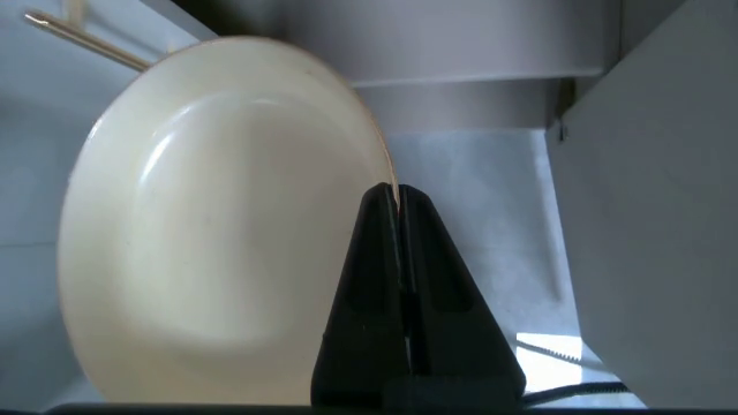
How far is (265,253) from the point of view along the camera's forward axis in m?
0.176

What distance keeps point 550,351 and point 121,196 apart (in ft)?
2.994

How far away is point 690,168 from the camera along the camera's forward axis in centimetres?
24.7

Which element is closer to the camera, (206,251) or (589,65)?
(206,251)

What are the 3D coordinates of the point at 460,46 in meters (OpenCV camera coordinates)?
(0.116, -0.198, 0.463)

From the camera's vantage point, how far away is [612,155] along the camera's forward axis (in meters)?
0.359

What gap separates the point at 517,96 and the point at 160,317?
0.693 m

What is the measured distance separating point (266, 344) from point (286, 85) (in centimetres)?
11.5

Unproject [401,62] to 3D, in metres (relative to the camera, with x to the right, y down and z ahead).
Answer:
(0.045, -0.184, 0.481)

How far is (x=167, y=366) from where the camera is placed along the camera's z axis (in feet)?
0.533

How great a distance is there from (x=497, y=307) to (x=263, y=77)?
2.675ft

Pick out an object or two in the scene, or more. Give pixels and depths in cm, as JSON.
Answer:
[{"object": "plate", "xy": [219, 219], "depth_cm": 18.0}]

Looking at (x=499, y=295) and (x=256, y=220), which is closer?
(x=256, y=220)

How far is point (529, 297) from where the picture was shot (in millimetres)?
834

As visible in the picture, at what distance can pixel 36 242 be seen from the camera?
1.886 ft

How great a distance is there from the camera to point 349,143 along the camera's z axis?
0.527ft

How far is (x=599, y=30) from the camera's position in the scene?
417 millimetres
